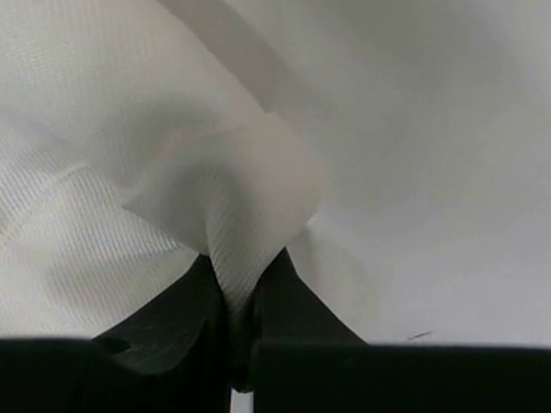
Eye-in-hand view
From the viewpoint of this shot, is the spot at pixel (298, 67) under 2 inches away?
Nope.
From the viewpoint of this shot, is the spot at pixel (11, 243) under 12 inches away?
Yep.
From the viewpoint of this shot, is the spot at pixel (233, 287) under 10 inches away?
Yep.
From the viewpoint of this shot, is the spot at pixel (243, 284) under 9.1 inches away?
Yep.
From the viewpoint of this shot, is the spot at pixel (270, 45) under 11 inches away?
Yep.
